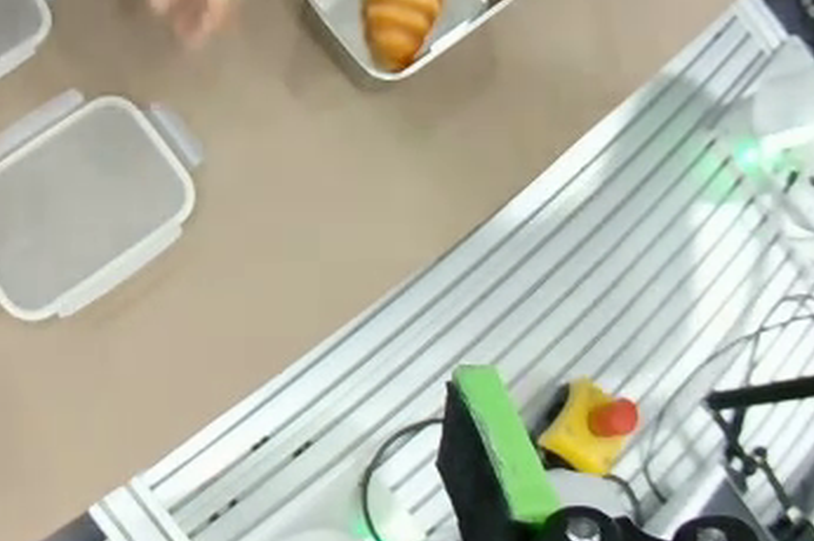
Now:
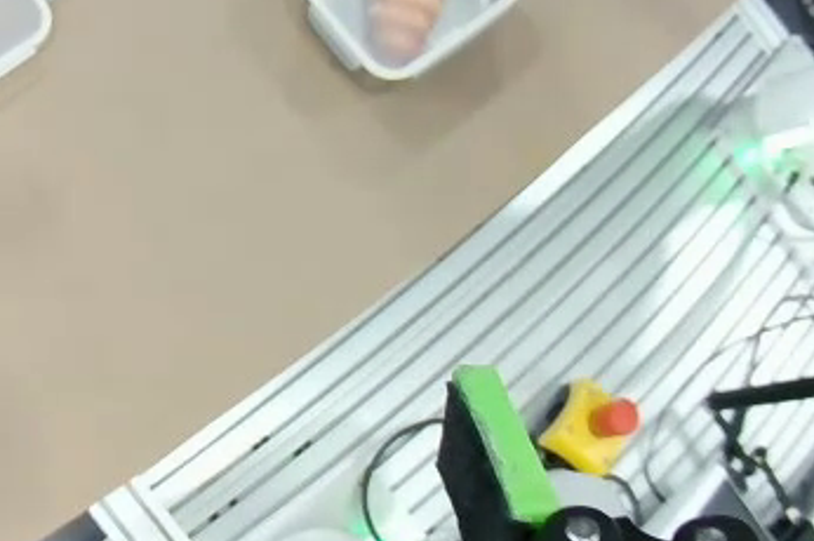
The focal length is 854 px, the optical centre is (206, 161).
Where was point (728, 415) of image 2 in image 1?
[727, 414]
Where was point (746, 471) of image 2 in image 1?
[746, 471]
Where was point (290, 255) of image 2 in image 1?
[289, 255]
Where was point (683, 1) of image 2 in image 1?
[682, 1]
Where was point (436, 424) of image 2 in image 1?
[435, 424]
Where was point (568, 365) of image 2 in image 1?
[567, 365]
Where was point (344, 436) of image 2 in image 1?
[344, 436]
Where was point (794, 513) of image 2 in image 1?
[794, 513]
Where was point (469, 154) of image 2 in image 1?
[468, 154]
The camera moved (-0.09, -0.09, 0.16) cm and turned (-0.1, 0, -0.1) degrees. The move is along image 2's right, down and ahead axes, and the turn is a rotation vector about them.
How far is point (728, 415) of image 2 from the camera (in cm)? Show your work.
Same point in image 1: (727, 414)
Lens distortion: too large to triangulate
Depth ≈ 82.8 cm
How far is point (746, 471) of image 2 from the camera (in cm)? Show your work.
Same point in image 1: (746, 471)
Lens distortion: too large to triangulate
Depth ≈ 78.1 cm
